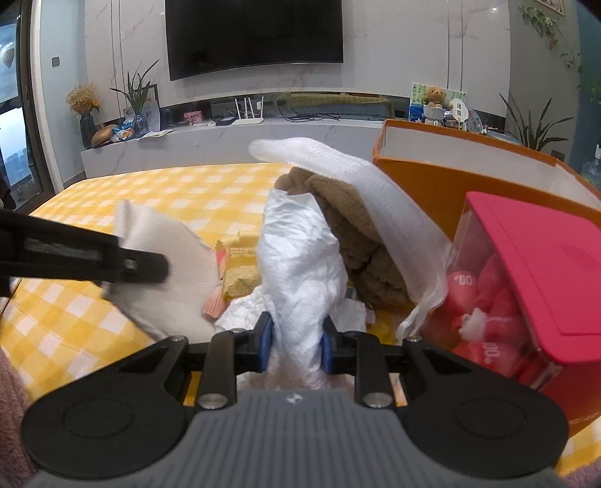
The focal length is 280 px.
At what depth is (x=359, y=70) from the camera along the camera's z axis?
149.1 cm

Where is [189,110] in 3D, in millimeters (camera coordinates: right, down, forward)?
(-823, -1109, 1860)

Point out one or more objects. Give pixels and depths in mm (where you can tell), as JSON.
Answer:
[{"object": "crumpled white plastic bag", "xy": [300, 255], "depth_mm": 118}, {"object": "long white foam sheet", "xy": [356, 179]}, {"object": "pink box", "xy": [545, 262]}, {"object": "brown plush toy", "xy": [360, 241]}, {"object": "orange box", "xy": [432, 184], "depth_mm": 192}, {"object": "yellow snack packet", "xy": [240, 270], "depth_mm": 210}]

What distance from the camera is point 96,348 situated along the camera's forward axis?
19.5 centimetres

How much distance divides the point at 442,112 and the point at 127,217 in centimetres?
183.1

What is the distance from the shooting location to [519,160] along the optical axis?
0.997 ft

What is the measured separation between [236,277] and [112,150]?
2399mm

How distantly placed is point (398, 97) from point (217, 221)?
173.5 centimetres

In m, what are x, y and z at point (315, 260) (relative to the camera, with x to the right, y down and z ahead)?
(0.008, 0.003, 0.122)

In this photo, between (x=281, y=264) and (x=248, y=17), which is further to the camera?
(x=248, y=17)

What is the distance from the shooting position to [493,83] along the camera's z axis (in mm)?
1284

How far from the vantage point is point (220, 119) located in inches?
71.21

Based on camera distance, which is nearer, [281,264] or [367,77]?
[281,264]

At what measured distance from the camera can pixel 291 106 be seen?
1727 millimetres

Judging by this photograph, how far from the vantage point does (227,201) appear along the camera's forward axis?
16.52 inches

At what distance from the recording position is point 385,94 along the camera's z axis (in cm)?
155.3

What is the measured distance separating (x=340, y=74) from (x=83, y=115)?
2213mm

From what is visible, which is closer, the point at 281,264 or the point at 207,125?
the point at 281,264
